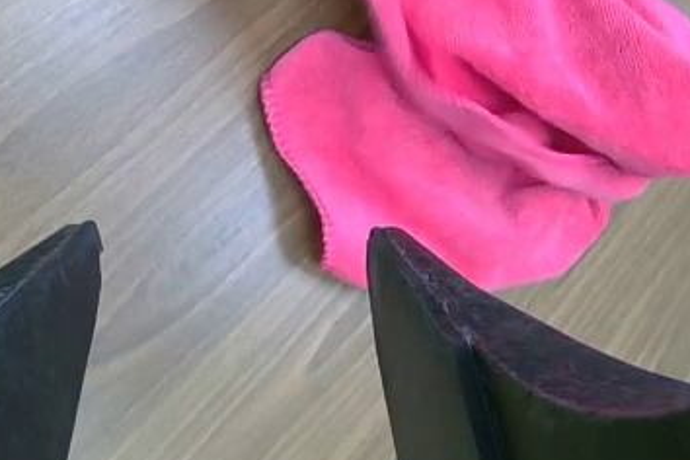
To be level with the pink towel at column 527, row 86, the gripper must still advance 11cm.
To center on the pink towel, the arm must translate right.
